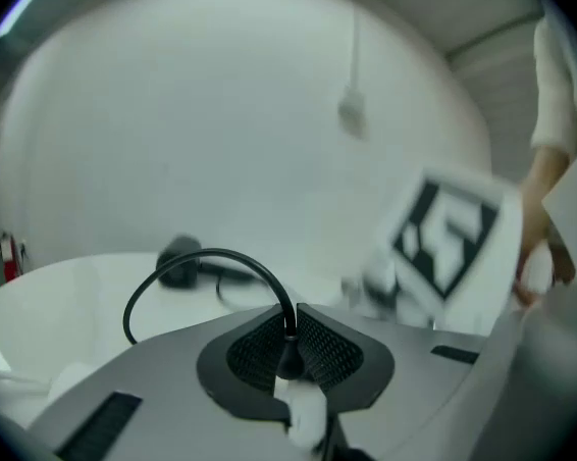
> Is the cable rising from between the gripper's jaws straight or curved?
Curved in an arc
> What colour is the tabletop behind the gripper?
White
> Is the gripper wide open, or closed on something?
Closed on something
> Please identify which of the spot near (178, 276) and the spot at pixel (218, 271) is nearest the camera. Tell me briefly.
the spot near (178, 276)
